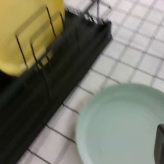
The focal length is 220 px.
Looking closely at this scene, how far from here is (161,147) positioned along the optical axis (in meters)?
0.103

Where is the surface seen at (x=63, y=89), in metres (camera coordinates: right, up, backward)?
(-0.034, -0.014, -0.418)

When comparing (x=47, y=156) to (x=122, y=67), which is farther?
(x=122, y=67)

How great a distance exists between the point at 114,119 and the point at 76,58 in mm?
151

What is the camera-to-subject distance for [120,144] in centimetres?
36.0

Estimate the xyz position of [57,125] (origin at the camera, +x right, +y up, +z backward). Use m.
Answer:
(-0.042, -0.074, -0.385)

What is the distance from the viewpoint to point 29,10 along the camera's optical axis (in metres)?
0.391

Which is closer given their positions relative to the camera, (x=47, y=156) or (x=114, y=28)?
(x=47, y=156)

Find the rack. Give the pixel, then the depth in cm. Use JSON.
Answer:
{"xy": [14, 114], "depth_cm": 38.6}

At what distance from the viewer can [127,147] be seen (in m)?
0.357

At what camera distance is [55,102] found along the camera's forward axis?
40.2 cm

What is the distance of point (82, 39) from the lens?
492 millimetres

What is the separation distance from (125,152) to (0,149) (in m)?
0.193

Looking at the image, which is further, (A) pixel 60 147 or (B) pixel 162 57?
(B) pixel 162 57

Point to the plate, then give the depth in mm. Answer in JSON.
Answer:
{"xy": [121, 126], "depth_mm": 380}

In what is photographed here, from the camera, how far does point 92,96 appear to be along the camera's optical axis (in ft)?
1.367

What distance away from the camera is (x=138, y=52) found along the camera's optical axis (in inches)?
19.17

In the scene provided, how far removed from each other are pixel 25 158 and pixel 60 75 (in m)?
0.163

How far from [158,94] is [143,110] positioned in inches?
1.52
